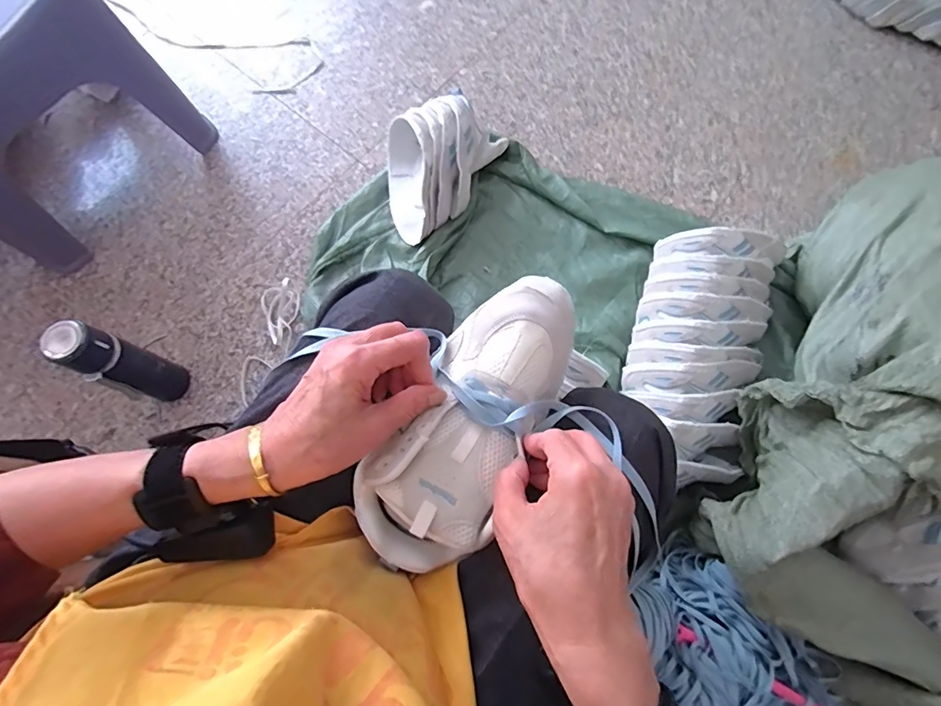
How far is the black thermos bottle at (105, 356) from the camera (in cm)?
72.2
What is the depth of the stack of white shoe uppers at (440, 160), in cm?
90.3
